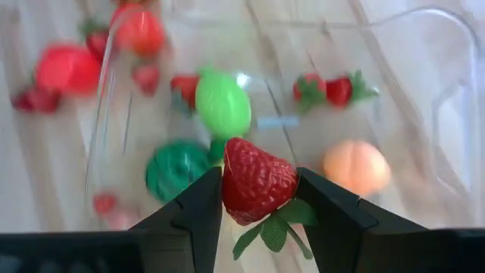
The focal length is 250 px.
<question>Flicking between left and right images of a stereo camera here, which would appear to jump more: the green leafy cap at pixel (273, 232) or the green fruit at pixel (223, 102)?
[A] the green leafy cap
[B] the green fruit</question>
<answer>A</answer>
<question>If the only one of the green fruit at pixel (223, 102) and the red strawberry at pixel (258, 178) left unmoved is the one nearest the lens, is the red strawberry at pixel (258, 178) left unmoved?
[A] no
[B] yes</question>
<answer>B</answer>
